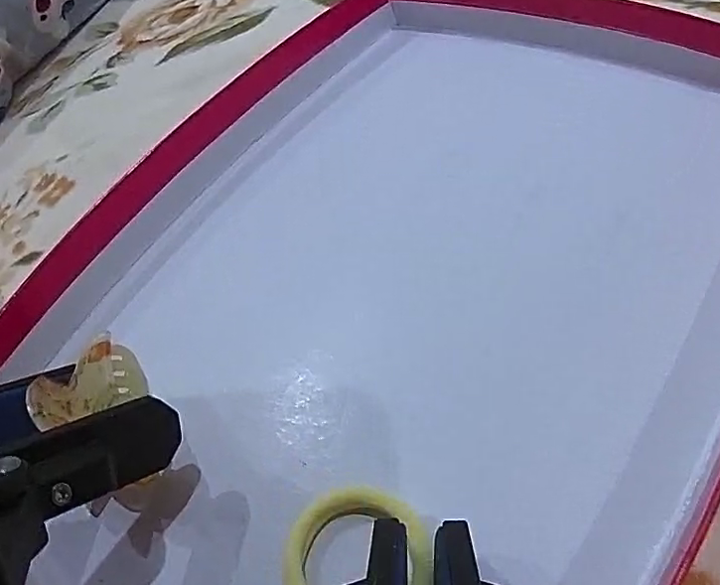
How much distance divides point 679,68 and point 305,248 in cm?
16.1

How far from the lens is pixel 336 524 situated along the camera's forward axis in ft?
0.446

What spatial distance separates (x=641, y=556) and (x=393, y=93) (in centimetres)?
20.1

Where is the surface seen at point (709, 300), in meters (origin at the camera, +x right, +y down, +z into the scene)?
(0.093, 0.000, 0.145)

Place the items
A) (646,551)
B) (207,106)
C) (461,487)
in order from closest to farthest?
(646,551), (461,487), (207,106)

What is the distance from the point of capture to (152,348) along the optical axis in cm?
19.4

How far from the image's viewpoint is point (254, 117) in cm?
24.9

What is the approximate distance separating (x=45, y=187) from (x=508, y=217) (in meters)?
0.304

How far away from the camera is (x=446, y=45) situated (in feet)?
0.862

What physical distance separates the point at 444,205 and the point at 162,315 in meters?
0.101

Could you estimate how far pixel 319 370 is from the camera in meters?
0.168

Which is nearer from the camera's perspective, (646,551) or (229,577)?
(646,551)

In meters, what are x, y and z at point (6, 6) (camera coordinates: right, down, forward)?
(-0.338, -0.285, 0.469)

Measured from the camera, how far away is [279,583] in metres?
0.131

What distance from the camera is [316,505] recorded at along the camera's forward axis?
13.8cm

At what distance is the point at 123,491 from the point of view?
0.161m

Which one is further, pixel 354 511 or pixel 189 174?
pixel 189 174

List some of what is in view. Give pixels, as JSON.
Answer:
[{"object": "yellow hair tie", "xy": [355, 562]}]
